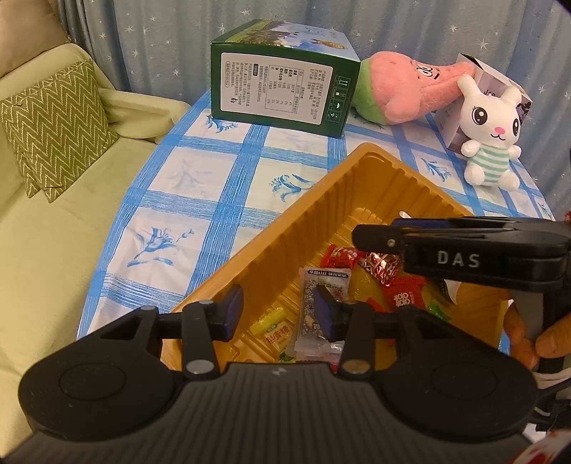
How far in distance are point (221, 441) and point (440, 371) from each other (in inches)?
2.12

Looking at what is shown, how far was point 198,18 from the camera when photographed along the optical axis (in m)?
0.62

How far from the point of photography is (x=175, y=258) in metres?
0.24

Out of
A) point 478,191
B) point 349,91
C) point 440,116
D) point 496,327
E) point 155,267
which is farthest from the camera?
point 440,116

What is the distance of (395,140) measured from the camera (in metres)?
0.41

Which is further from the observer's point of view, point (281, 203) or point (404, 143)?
point (404, 143)

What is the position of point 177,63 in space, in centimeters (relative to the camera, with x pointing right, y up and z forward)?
(-37.0, 59.1, 79.0)

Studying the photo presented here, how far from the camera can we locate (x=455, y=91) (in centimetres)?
34.5

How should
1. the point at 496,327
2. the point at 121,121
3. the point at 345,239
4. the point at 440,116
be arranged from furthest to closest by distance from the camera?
1. the point at 121,121
2. the point at 440,116
3. the point at 345,239
4. the point at 496,327

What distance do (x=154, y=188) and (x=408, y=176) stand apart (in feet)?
0.92

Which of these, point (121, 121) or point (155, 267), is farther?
point (121, 121)

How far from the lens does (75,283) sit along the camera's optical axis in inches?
20.64

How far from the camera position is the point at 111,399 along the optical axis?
0.04m

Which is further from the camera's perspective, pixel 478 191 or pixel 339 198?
pixel 478 191

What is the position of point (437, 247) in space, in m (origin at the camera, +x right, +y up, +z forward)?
(0.076, -0.010, 0.111)

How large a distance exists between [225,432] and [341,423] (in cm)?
2.3

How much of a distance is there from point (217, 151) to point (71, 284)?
54.9 cm

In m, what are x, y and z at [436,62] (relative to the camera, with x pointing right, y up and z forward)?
(0.396, 0.412, 0.489)

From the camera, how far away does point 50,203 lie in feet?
2.13

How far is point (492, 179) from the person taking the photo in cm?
34.0

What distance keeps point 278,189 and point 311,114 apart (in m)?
0.14

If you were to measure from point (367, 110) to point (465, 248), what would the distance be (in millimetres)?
379

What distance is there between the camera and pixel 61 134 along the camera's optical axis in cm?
61.8
